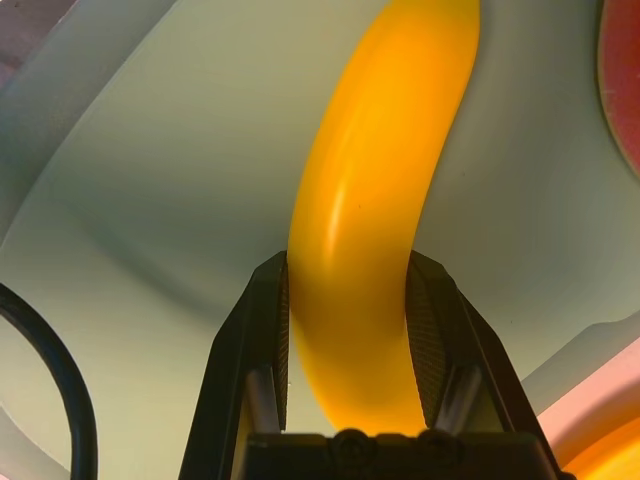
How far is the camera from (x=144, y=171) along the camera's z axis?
0.404 ft

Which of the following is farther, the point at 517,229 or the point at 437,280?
the point at 517,229

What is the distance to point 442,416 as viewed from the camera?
0.09 m

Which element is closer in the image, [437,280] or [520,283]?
[437,280]

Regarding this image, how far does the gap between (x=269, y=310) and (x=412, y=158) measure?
0.05 meters

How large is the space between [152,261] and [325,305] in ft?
0.20

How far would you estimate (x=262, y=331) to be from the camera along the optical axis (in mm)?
88

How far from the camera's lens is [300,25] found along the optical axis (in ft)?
0.37

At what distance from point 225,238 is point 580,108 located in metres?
0.12

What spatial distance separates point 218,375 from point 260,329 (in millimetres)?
14

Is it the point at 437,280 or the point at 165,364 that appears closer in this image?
the point at 437,280

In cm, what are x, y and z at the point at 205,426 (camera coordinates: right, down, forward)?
(-1.9, 3.3, 6.9)

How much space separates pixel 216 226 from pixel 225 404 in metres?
0.07

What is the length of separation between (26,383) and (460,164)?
0.564 ft

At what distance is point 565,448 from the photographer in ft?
0.57

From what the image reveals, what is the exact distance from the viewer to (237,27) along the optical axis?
112mm

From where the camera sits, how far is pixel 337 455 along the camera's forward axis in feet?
0.20

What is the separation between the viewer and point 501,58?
12.1 centimetres

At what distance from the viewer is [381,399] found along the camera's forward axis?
125 mm

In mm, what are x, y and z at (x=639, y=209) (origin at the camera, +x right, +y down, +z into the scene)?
(119, -11, 143)

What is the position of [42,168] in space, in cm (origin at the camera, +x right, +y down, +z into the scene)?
(-8.4, -2.2, 12.1)
